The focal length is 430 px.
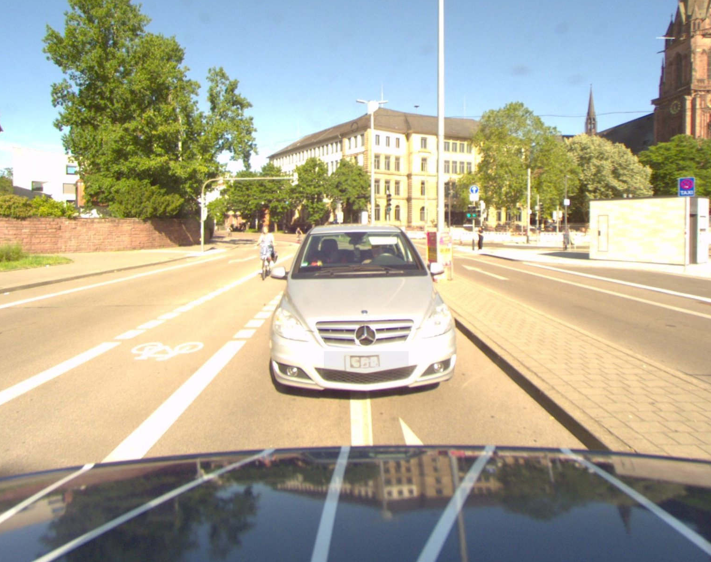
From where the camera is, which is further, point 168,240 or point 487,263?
point 168,240

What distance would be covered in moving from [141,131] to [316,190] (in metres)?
47.7

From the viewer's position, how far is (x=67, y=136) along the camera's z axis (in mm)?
32717

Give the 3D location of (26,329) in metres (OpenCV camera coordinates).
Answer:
(-5.94, 0.85, 7.74)

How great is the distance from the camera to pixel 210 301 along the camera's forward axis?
34.1 ft

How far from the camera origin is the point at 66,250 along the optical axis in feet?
84.1

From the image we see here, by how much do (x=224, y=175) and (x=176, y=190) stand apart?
173 inches

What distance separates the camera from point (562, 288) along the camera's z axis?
468 inches

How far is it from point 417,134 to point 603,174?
3121cm

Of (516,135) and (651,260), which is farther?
(516,135)

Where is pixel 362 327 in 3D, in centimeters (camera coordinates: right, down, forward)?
(5, 39, 377)

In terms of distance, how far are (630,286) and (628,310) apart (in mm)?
4477

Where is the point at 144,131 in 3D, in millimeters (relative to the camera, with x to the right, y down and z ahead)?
(-15356, -10851, 29693)

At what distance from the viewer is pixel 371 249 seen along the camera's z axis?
531 cm

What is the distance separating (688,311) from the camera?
8.91 m

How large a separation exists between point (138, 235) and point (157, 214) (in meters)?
2.27

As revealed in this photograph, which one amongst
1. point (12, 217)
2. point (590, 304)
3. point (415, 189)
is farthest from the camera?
point (415, 189)

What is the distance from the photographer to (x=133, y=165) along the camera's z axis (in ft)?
97.3

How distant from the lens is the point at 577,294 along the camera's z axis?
10.9 m

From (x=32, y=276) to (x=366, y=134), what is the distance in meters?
66.3

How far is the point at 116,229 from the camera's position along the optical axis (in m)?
28.4

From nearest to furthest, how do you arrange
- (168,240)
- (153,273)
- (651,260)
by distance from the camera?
(153,273) → (651,260) → (168,240)

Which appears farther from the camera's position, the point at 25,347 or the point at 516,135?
the point at 516,135
